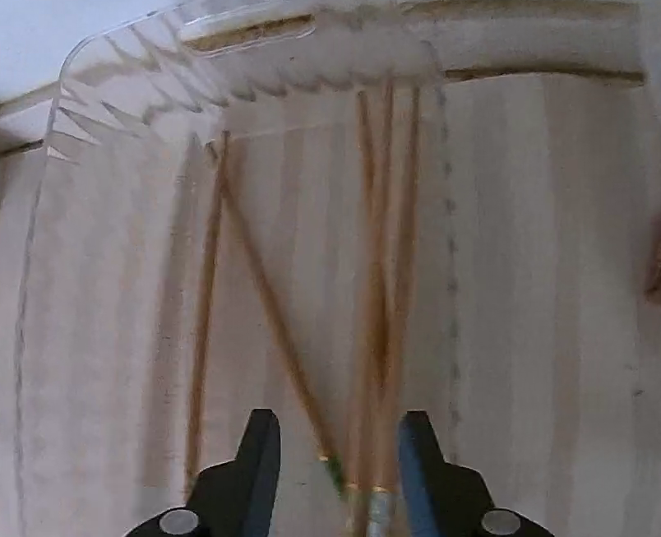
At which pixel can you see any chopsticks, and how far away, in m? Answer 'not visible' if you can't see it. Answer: x=378, y=313, 0.23 m
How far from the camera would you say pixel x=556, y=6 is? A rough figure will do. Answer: The depth is 0.19 m.
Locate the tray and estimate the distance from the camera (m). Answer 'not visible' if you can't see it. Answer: x=33, y=264, 0.31 m
